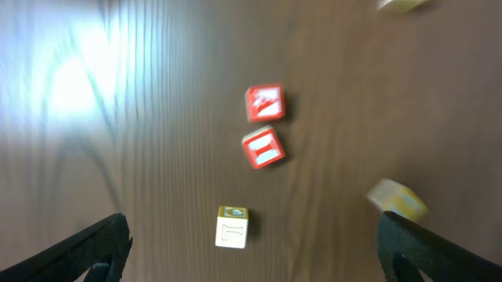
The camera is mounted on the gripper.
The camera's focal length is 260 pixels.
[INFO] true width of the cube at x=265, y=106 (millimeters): 34
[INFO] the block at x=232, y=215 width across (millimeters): 29
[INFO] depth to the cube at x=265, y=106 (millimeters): 233
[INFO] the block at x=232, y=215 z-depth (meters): 0.252
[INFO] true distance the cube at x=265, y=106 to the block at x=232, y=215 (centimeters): 11.2
